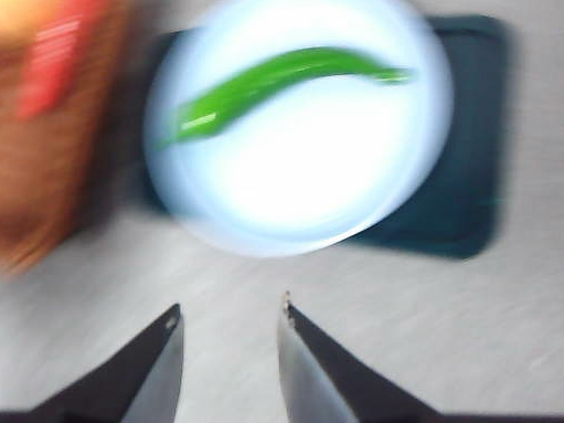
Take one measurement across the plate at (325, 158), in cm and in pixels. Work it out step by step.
True size ≈ 23.3 cm
Edges: (146, 115), (449, 115)
Size in pixels = 449 - 146 = 303 px
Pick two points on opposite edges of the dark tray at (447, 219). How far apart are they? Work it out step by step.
True size ≈ 15.5 cm
Edges: (414, 251), (500, 24)
Size in pixels = √((500 - 414)² + (251 - 24)²) = 243 px
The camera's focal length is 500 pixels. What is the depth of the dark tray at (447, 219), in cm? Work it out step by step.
Distance = focal length × true size / size in pixels = 500 × 15.5 / 243 = 31.9 cm
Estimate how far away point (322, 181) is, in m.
0.34
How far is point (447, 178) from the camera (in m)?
0.32
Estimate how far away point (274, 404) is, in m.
0.34
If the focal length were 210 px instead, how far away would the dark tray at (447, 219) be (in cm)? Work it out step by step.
Distance = focal length × true size / size in pixels = 210 × 15.5 / 243 = 13.4 cm
